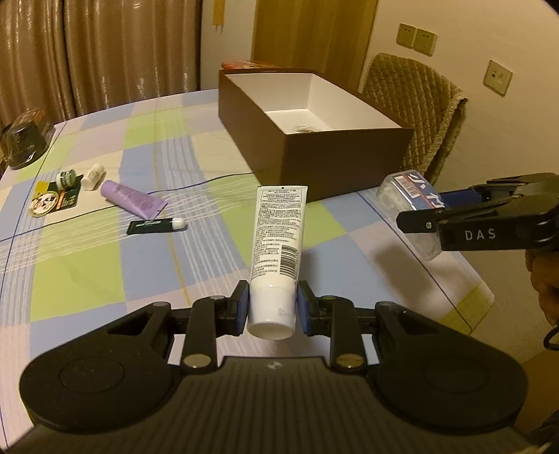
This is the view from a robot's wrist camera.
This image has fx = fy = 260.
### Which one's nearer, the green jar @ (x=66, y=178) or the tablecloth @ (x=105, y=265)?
the tablecloth

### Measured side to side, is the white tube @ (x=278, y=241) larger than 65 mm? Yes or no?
no

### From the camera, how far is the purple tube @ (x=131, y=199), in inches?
12.7 in

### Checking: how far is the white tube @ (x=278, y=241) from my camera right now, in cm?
16.7 cm

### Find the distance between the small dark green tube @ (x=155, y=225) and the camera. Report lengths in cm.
30.8 cm

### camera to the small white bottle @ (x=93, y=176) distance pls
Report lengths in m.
0.347 m

